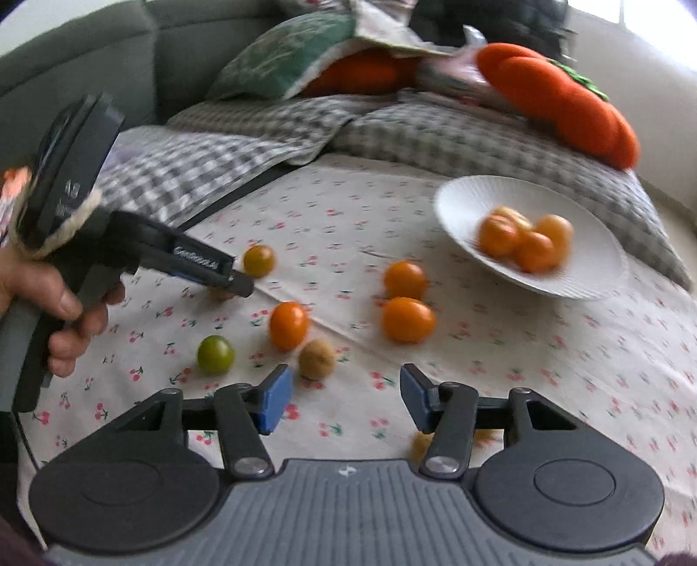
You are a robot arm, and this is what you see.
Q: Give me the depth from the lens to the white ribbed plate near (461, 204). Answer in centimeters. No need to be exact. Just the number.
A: 32
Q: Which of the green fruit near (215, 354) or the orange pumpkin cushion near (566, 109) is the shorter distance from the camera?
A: green fruit
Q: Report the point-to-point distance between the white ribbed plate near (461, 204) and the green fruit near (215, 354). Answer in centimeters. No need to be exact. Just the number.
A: 28
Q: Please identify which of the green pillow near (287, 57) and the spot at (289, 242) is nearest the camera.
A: spot at (289, 242)
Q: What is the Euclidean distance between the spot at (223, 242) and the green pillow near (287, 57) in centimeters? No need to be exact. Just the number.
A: 41
